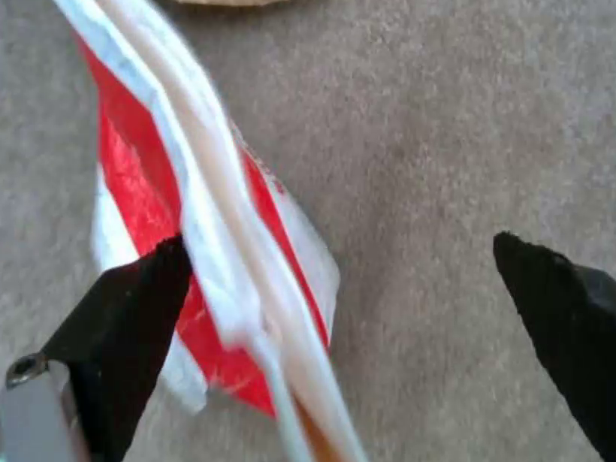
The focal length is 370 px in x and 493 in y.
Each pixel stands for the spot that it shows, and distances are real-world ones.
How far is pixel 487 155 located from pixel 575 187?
48mm

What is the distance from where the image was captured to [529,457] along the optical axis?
0.18 meters

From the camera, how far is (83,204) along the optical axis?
165 mm

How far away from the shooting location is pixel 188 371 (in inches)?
6.12

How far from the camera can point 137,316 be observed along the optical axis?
0.09 meters

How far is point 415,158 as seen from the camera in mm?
175

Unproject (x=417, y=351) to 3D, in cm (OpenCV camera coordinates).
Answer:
(5.3, 4.3, 17.4)

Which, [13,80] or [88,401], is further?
[13,80]

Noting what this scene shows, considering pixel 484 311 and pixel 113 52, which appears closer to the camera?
pixel 113 52

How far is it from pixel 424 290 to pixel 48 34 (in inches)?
7.48

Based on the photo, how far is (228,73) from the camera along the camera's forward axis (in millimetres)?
170

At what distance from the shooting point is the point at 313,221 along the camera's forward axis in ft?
0.56

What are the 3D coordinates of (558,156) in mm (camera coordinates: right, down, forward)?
(125, -28, 179)

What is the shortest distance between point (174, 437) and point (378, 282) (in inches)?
4.24

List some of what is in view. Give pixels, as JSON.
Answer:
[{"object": "red-and-white carton", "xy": [205, 218]}]

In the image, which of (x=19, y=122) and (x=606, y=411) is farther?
(x=19, y=122)

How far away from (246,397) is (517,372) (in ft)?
0.43

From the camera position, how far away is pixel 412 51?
0.17 metres
